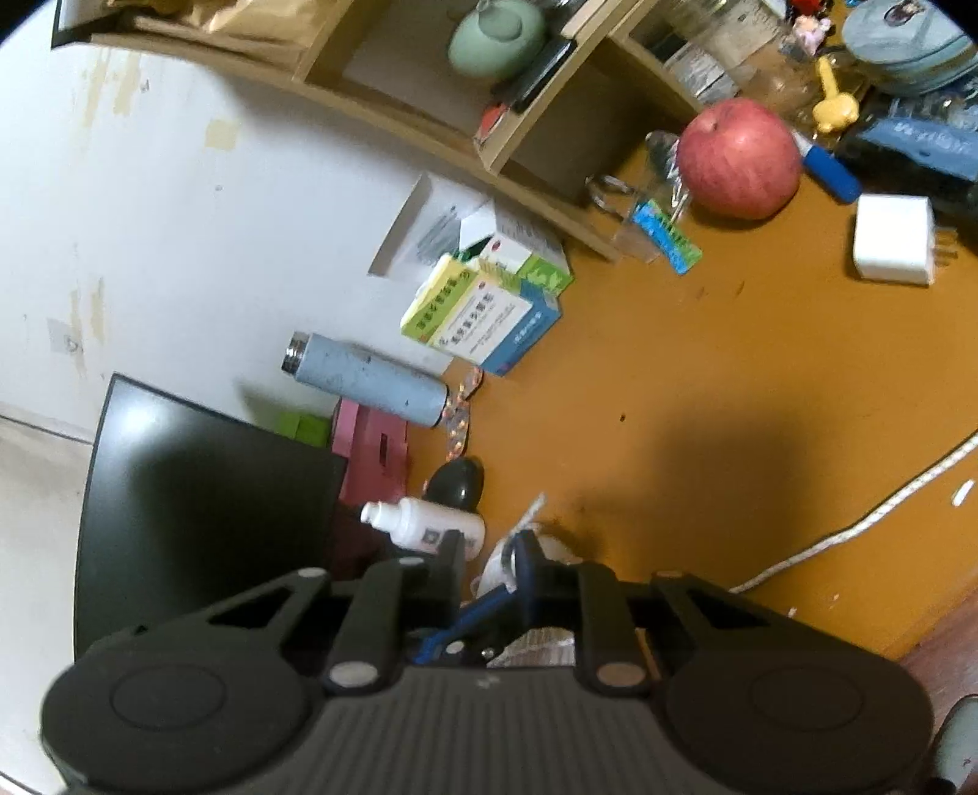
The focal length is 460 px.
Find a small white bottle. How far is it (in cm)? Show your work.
Location: (415, 525)
Edges: (361, 510), (483, 542)
Apparent span = √((483 − 361)² + (542 − 510)²) = 126 px
Real span ≈ 11.2 cm
Depth = focal length × real span / apparent span = 460 × 11.2 / 126 = 40.9 cm
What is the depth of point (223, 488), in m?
0.448
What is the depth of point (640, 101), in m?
0.344
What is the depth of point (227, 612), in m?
0.069
